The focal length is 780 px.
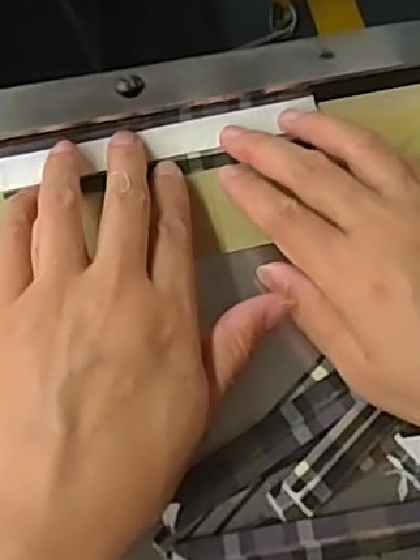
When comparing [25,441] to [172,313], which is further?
[172,313]

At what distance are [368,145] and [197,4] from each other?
42.76 inches

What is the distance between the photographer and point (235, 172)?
32.7 cm

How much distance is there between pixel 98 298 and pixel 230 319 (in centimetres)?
5.2

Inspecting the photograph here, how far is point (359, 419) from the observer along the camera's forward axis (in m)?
0.305

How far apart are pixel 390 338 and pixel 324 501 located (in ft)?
0.223

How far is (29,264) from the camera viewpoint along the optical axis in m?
0.282

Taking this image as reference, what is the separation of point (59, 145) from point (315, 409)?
149 millimetres

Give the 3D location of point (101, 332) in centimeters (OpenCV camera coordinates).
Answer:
(-3.7, 1.7, 26.8)

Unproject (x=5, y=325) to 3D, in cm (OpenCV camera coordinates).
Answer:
(-7.2, 1.5, 27.7)

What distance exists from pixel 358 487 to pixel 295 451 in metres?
0.028

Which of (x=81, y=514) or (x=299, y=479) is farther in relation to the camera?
(x=299, y=479)

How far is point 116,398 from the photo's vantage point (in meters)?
0.260

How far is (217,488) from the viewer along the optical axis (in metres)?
0.296

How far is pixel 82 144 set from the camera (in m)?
0.331

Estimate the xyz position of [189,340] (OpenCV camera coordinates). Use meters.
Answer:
(-0.007, 0.021, 0.282)

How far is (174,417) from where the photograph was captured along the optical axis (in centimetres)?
26.6

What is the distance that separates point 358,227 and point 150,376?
0.308ft

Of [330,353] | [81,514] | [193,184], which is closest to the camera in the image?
[81,514]

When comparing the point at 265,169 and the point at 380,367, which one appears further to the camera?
the point at 265,169

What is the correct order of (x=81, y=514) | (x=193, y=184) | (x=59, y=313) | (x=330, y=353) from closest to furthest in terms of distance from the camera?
(x=81, y=514) < (x=59, y=313) < (x=330, y=353) < (x=193, y=184)

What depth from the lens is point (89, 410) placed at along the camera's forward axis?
25.8cm

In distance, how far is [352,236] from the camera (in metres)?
0.288
